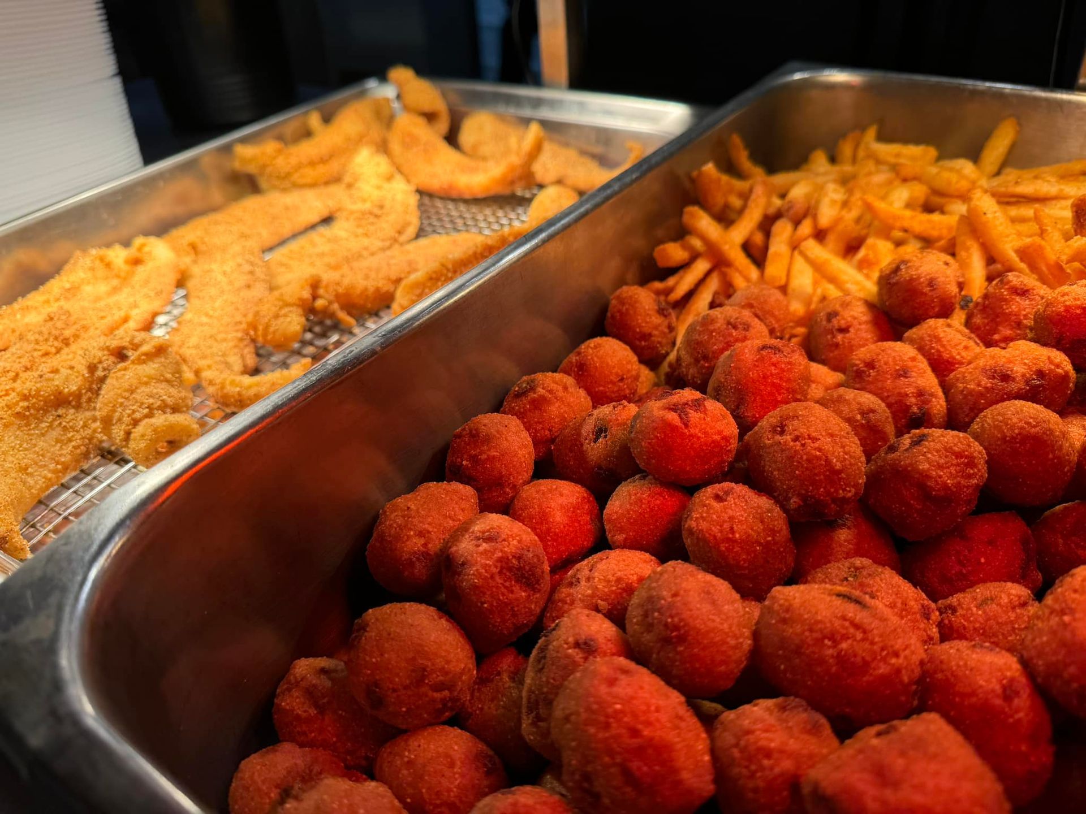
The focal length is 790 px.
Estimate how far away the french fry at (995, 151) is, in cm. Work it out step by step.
Edge pixels: (1013, 118), (983, 176)
True size ≈ 4.5 cm
Size in pixels = √((1013 − 983)² + (176 − 118)²) = 65 px
Depth = focal length × true size / size in pixels = 790 × 4.5 / 65 = 54.7 cm
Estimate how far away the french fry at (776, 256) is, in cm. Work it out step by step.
Edge pixels: (785, 218), (772, 286)
True size ≈ 4.1 cm
Size in pixels = √((785 − 772)² + (286 − 218)²) = 69 px
Depth = focal length × true size / size in pixels = 790 × 4.1 / 69 = 46.9 cm
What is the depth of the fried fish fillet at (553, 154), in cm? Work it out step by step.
Edge pixels: (461, 121), (638, 160)
True size ≈ 15.7 cm
Size in pixels = √((638 − 461)² + (160 − 121)²) = 181 px
Depth = focal length × true size / size in pixels = 790 × 15.7 / 181 = 68.5 cm
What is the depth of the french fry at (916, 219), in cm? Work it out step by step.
Edge pixels: (864, 205), (956, 227)
True size ≈ 5.6 cm
Size in pixels = √((956 − 864)² + (227 − 205)²) = 95 px
Depth = focal length × true size / size in pixels = 790 × 5.6 / 95 = 46.6 cm
